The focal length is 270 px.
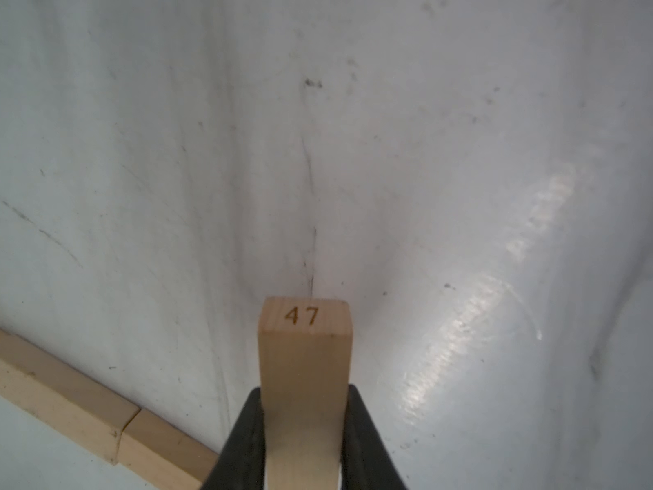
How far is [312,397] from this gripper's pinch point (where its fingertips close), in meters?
0.023

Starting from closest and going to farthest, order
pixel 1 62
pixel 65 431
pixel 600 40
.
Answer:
pixel 600 40
pixel 1 62
pixel 65 431

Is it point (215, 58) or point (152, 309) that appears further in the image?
point (152, 309)

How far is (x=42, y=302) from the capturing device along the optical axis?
13.3 centimetres

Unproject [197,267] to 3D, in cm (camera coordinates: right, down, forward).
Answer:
(-5.4, 0.9, 11.0)

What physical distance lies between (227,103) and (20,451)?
0.281 meters

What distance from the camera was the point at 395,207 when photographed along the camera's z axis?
0.296 ft

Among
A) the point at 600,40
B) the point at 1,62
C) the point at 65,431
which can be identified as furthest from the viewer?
the point at 65,431

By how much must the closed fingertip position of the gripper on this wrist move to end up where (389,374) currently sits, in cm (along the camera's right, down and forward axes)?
(3.1, -0.4, 1.3)

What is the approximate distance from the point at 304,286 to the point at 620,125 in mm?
97

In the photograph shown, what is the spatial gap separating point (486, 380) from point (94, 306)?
0.174 m

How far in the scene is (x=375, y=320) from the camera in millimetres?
103

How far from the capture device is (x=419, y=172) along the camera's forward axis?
86mm

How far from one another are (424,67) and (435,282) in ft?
0.199

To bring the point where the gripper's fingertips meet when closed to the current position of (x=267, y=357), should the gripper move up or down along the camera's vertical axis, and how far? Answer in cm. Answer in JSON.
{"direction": "up", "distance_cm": 2.3}

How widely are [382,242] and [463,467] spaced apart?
0.304 ft

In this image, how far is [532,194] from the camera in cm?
8.3

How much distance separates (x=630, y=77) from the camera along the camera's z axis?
0.239 ft

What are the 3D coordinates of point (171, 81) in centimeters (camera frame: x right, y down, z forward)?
(-5.4, -5.3, 9.0)

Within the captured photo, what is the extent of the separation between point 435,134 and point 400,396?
90mm

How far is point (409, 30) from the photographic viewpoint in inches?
3.02

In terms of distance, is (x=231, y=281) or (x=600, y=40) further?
(x=231, y=281)

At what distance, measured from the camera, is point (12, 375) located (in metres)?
0.133

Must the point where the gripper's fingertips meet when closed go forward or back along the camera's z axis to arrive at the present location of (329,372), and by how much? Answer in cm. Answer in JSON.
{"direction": "back", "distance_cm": 2.2}

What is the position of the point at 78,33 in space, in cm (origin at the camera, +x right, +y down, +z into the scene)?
(-8.9, -7.1, 9.1)

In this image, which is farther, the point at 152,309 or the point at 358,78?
the point at 152,309

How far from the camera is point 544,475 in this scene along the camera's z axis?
109mm
